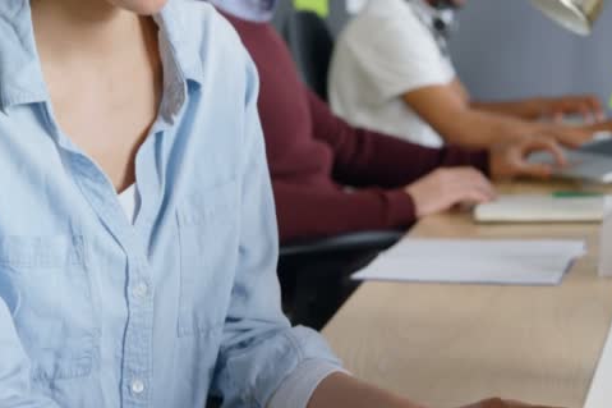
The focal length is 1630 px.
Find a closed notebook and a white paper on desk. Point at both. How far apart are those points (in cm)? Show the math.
Closed notebook: at (541, 209), depth ≈ 232.2 cm
White paper on desk: at (475, 262), depth ≈ 207.3 cm
Difference across the image ≈ 13.0 cm
Depth difference = 232.2 - 207.3 = 24.9 cm
Distance = sqrt(difference across the image^2 + depth difference^2) = sqrt(13.0^2 + 24.9^2) = 28.1 cm
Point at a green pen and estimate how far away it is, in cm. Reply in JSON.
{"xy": [574, 195], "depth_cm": 241.5}
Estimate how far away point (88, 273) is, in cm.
169.0
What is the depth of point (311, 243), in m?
2.303
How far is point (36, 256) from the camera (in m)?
1.670
